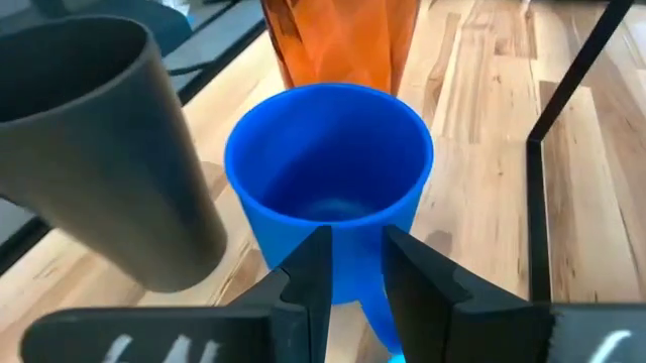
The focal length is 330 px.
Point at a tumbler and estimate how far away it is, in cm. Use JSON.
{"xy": [343, 40], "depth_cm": 16.2}
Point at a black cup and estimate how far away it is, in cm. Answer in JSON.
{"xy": [101, 151], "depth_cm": 11.1}
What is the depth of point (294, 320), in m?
0.044
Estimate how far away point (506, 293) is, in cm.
6.3
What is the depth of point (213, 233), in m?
0.193
